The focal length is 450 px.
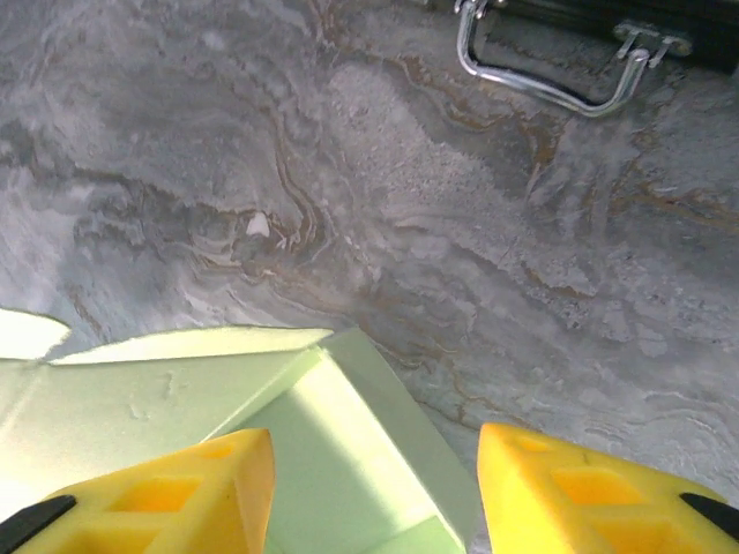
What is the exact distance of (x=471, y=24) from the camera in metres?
0.254

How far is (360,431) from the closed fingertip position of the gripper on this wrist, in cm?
15.4

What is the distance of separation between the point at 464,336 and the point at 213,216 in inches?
8.58

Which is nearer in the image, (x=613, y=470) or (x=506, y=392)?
(x=613, y=470)

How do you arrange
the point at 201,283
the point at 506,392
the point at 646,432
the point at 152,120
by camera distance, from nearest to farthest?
the point at 646,432 → the point at 506,392 → the point at 201,283 → the point at 152,120

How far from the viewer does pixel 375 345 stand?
0.911ft

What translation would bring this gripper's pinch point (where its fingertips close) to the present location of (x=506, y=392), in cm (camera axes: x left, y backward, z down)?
(-7.1, -14.8, 2.7)

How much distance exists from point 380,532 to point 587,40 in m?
0.292

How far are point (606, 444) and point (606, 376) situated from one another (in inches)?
1.29

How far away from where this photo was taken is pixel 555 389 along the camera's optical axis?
0.758 ft

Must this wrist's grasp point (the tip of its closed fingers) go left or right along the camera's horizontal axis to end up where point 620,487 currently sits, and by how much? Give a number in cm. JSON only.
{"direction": "right", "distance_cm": 3.7}

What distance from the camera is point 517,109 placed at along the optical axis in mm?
260

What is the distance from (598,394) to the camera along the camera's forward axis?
0.222m

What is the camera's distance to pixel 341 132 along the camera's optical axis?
312 millimetres

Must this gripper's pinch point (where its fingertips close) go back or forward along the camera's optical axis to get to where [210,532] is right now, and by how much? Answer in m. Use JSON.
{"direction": "back", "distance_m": 0.032}

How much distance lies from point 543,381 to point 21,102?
2.018ft

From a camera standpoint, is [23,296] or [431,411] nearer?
[431,411]

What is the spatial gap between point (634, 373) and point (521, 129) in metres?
0.144

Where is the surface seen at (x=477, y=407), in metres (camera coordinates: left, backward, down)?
(-0.058, -0.247, 0.072)

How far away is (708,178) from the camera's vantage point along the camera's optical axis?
21.5cm

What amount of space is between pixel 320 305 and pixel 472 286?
3.99 inches

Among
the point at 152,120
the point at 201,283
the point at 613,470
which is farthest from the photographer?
the point at 152,120

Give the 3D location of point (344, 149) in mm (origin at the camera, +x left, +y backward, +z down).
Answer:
(18, -308, -88)

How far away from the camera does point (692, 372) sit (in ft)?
0.679

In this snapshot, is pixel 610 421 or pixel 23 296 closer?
pixel 610 421

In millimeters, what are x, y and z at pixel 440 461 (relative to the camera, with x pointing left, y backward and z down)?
(-32, -206, 84)

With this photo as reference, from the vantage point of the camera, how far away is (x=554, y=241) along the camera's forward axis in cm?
24.1
